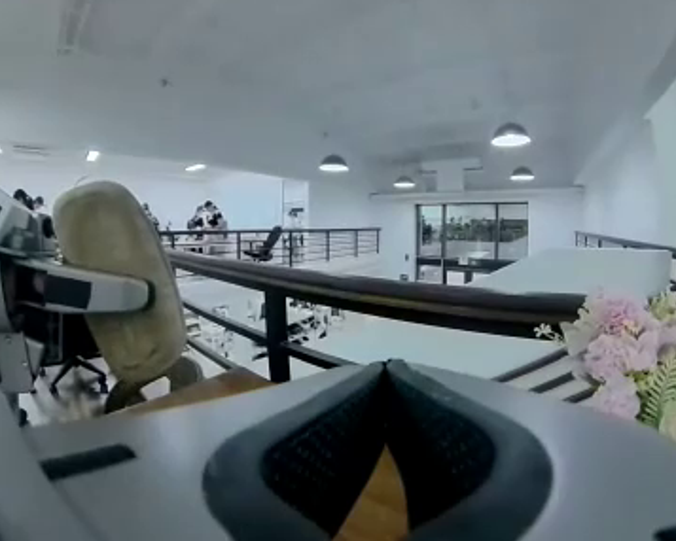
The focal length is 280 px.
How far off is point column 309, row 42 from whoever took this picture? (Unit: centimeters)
296cm

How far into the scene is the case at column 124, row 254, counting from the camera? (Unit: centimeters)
20cm

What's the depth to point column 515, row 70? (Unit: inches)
114in

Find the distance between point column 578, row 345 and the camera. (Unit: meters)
0.24m

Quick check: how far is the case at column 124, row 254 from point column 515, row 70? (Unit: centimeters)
466cm

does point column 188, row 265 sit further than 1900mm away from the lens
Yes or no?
no

